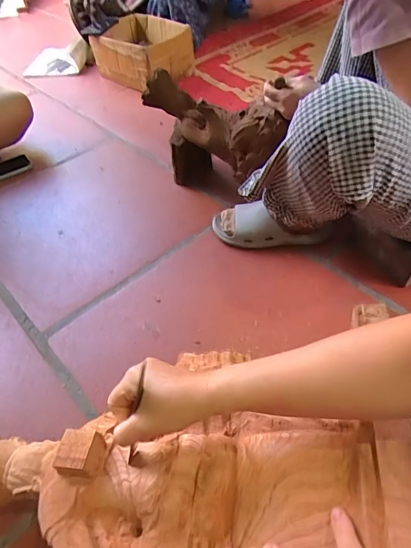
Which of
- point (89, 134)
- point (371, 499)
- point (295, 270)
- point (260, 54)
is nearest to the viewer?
point (371, 499)

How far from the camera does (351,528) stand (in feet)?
1.022

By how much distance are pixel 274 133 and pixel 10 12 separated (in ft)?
6.472

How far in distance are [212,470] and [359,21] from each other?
21.54 inches

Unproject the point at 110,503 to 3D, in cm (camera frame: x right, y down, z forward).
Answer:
(-10.1, 24.2, 42.1)

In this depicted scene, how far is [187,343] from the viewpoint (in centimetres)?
71.5

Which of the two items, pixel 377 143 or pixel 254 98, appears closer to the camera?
pixel 377 143

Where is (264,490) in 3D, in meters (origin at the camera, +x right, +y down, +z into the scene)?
(0.055, 0.200, 0.368)

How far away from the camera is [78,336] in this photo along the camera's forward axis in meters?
0.727

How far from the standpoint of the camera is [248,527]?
1.171ft

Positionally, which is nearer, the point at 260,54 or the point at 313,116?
the point at 313,116

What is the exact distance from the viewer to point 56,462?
425mm

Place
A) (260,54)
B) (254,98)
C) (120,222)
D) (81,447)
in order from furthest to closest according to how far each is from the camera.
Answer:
1. (260,54)
2. (254,98)
3. (120,222)
4. (81,447)

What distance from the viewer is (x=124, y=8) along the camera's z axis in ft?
4.747

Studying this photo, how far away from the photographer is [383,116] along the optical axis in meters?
0.426

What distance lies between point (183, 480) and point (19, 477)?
217 mm

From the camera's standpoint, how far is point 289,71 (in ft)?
4.873

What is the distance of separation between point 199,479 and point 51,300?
510 millimetres

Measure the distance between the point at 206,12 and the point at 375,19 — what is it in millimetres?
1315

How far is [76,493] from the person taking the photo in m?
0.417

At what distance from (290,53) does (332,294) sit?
3.851 feet

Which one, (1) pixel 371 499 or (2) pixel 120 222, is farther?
(2) pixel 120 222

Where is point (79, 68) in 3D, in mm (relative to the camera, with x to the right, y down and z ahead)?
(-468, -762, 1475)
